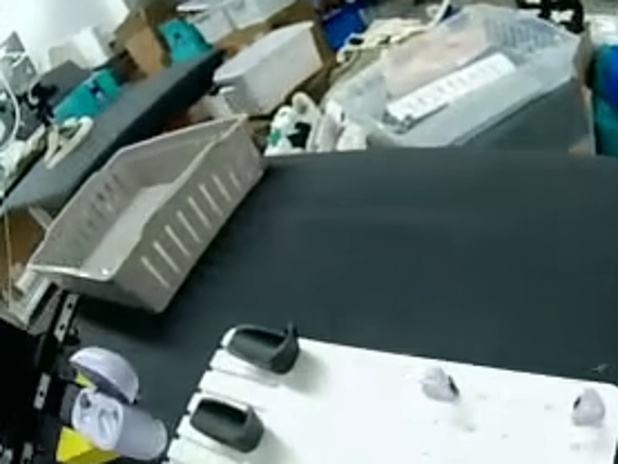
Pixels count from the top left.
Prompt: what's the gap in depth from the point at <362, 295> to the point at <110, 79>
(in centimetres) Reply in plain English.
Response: I'd say 169.5 centimetres.

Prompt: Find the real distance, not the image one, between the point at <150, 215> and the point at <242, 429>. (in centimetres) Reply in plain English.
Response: Estimated: 25.7 centimetres.

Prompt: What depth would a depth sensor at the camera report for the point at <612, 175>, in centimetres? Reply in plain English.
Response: Its depth is about 32.1 centimetres.

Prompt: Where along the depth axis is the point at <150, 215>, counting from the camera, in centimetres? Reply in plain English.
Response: I'd estimate 45.0 centimetres.

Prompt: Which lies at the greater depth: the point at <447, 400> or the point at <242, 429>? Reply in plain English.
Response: Probably the point at <242, 429>.

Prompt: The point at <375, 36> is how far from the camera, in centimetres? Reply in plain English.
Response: 128.8 centimetres, roughly.

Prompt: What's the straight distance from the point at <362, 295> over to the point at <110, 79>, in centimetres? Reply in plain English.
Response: approx 213.5 centimetres

